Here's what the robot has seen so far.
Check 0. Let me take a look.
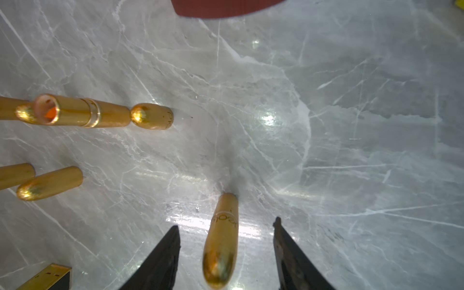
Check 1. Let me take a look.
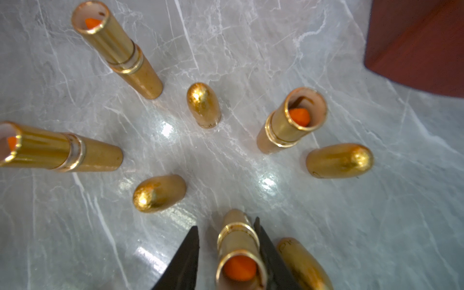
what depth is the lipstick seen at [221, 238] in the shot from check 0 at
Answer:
Depth: 3.4 inches.
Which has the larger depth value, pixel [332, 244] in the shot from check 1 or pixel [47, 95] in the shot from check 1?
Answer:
It would be pixel [47, 95] in the shot from check 1.
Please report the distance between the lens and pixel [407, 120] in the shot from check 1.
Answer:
Somewhere near 4.7 inches.
